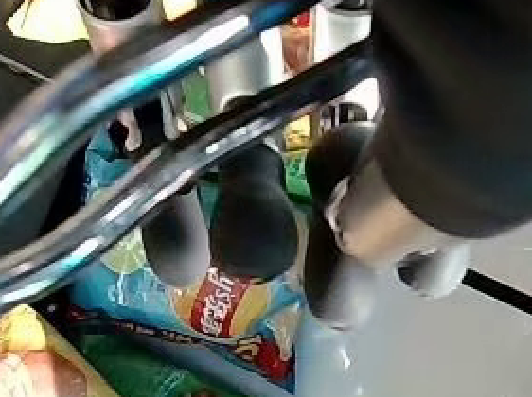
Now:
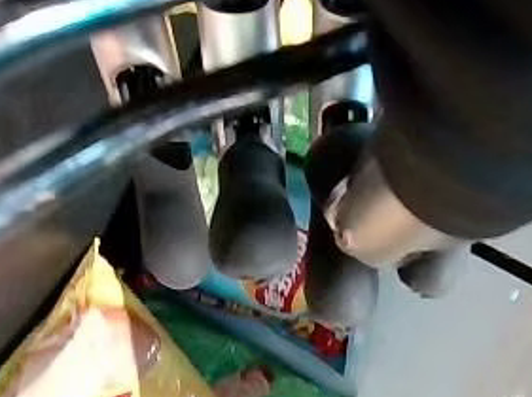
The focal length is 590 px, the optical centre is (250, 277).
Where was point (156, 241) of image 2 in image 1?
moved
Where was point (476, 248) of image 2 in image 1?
hidden
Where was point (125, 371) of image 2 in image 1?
out of view
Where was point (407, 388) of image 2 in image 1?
out of view
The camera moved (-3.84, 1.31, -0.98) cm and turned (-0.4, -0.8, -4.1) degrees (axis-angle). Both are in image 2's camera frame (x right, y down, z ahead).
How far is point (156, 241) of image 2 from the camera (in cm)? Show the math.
Same point in image 1: it moved, so can't triangulate
Estimated depth ≈ 13.4 cm
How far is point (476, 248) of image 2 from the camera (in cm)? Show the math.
Same point in image 1: hidden, so can't triangulate
Estimated depth ≈ 45.8 cm
